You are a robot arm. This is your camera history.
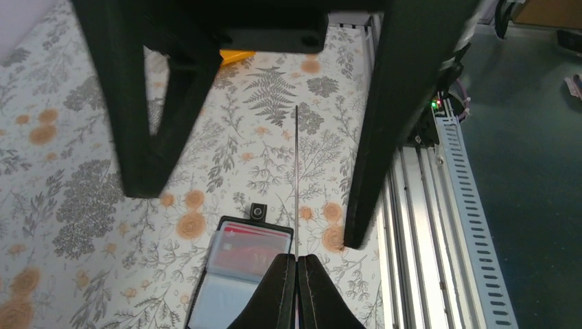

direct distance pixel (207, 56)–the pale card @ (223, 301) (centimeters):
31
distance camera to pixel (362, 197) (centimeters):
8
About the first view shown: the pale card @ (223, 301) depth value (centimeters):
35
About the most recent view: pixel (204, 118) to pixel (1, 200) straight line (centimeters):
31
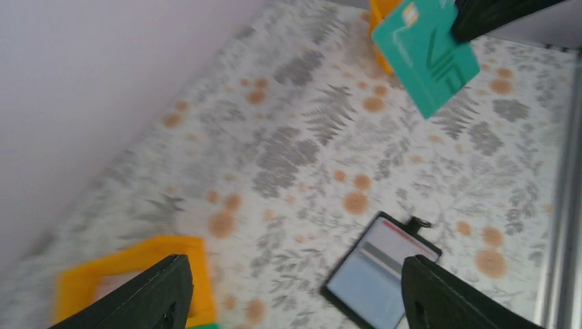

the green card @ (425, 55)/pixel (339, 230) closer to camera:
green card @ (425, 55)
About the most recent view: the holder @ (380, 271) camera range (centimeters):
41
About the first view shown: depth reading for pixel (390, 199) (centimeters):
45
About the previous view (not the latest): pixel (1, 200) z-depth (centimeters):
42
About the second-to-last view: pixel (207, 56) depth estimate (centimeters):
13
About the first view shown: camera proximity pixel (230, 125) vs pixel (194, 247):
pixel (194, 247)
